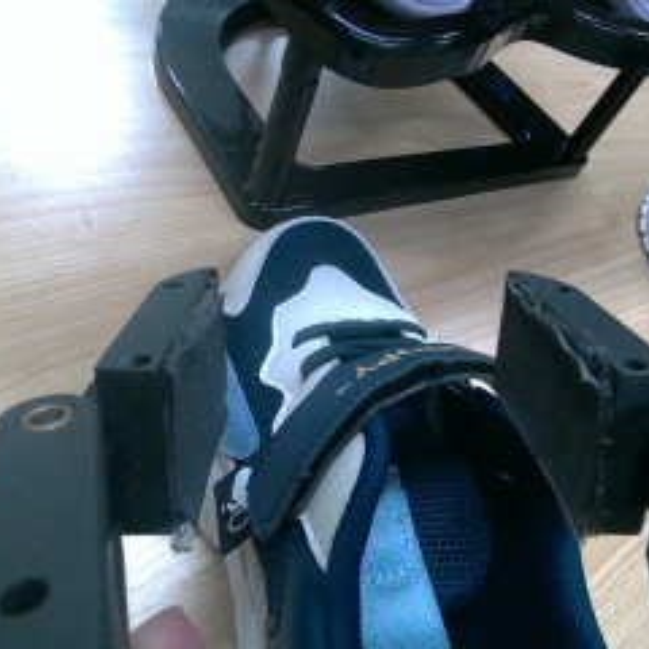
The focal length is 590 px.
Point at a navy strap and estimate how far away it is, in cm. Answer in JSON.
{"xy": [385, 374], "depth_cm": 13.8}
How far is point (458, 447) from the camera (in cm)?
16.3
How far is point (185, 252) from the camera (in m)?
0.261
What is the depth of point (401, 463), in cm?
15.9
